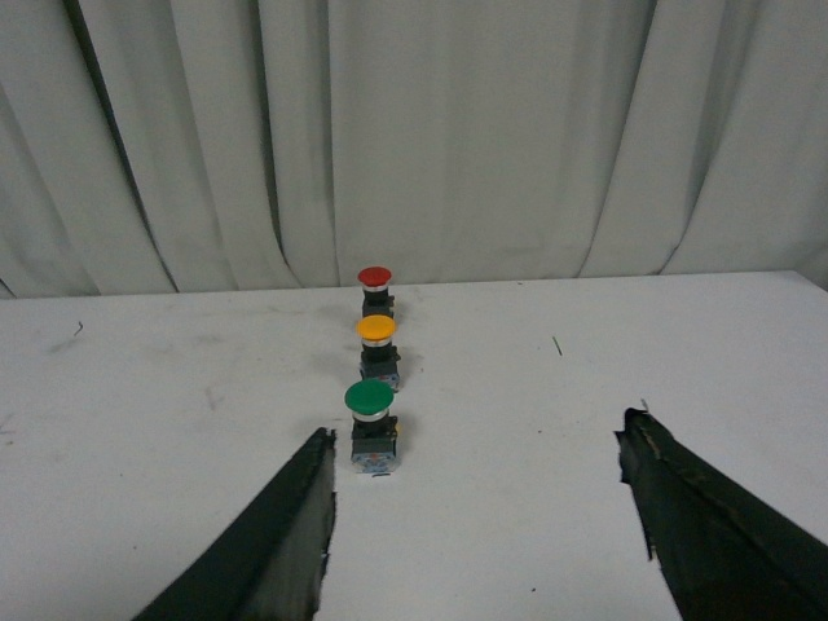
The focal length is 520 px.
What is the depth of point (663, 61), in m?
0.54
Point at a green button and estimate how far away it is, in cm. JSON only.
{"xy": [369, 397], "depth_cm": 39.7}
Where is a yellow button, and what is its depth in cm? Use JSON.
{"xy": [375, 326], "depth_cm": 48.7}
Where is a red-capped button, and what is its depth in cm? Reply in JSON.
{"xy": [371, 277], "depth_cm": 58.1}
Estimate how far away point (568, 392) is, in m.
0.52
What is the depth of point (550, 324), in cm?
62.4
